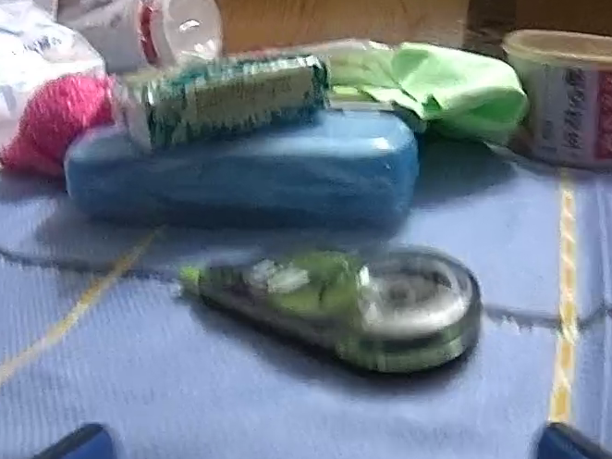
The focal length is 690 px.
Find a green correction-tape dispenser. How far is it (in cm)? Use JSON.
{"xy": [349, 307], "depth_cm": 18.8}
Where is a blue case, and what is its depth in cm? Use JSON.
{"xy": [243, 173], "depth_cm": 24.9}
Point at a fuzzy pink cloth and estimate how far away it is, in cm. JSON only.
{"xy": [58, 122], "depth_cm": 30.4}
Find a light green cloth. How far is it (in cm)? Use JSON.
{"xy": [456, 90], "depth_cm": 27.7}
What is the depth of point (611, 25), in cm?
47.0
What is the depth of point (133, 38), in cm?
50.7
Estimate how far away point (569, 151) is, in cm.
30.1
